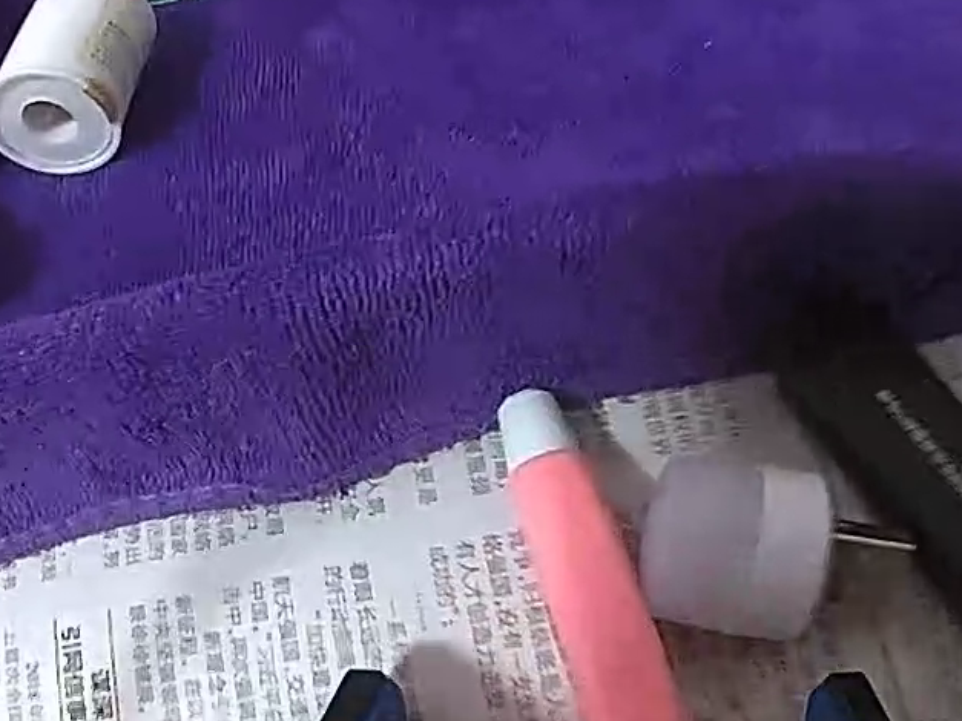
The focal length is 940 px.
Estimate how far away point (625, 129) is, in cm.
16.3
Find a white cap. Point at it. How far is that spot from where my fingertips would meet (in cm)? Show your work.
Where the fingertips would meet: at (603, 698), depth: about 13.1 cm
White cap: at (737, 540), depth: about 11.7 cm
Ahead = object depth - fingertip depth = 11.7 - 13.1 = -1.4 cm
Right of the fingertips: about 1.7 cm
Down from the fingertips: about -2.4 cm
Total distance = sqrt(ahead^2 + right^2 + down^2) = sqrt((-1.4)^2 + 1.7^2 + (-2.4)^2) = 3.3 cm
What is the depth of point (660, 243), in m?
0.115
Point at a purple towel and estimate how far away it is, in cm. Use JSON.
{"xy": [591, 34], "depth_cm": 17.4}
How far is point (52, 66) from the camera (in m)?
0.137
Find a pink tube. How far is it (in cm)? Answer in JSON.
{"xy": [622, 694], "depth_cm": 11.2}
